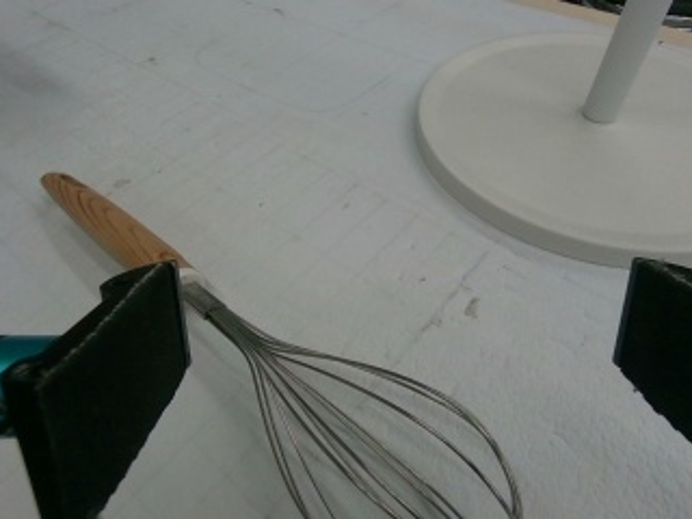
Operator: Which sits closer to the camera, the surface at [383, 308] or the surface at [247, 178], in this frame?
Robot: The surface at [383, 308]
Operator: What is the distance between the camera and the surface at [94, 27]?
Robot: 40.0 cm
Operator: Any idea how far the surface at [94, 27] is from the surface at [200, 312]?
Robot: 34.5 cm
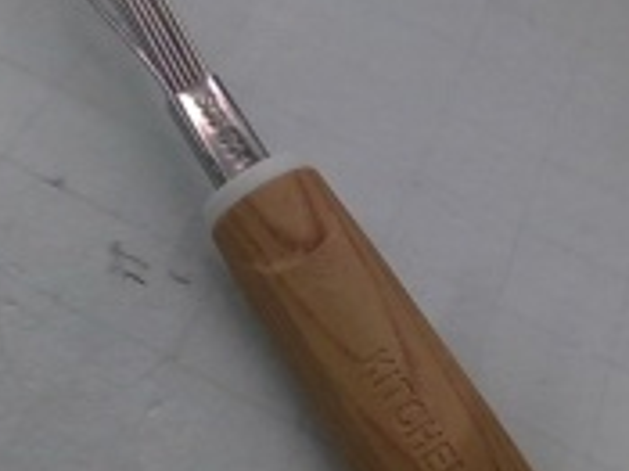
Operator: What is the distance between the camera and the surface at [325, 418]?
Robot: 12.5 cm
Operator: Any idea how far the surface at [253, 195] is from the surface at [368, 159]?
Robot: 4.0 cm
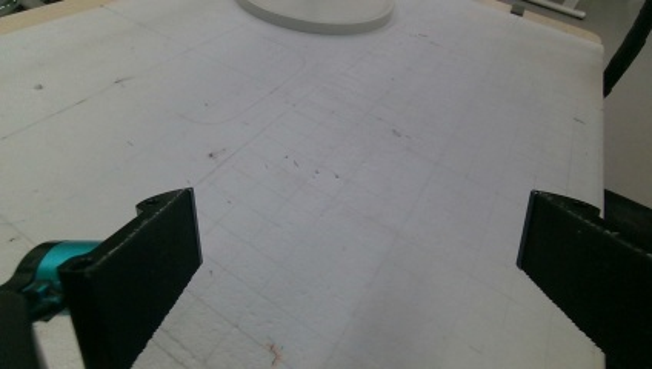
Operator: What is the distance between the camera and the surface at [199, 91]?
Robot: 28.4 cm
Operator: Any idea how far the surface at [199, 91] is from the surface at [205, 100]?
Robot: 1.4 cm
